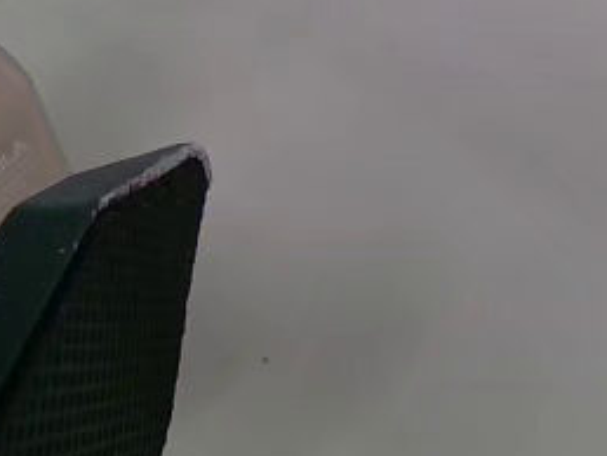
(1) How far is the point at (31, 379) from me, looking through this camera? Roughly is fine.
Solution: It's 7 cm away.
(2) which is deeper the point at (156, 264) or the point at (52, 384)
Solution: It would be the point at (156, 264).
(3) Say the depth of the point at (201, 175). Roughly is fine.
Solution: The depth is 10 cm.
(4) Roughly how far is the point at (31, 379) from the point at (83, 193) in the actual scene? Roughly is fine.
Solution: Estimated: 2 cm.
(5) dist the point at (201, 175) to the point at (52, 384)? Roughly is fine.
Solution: 4 cm or so.
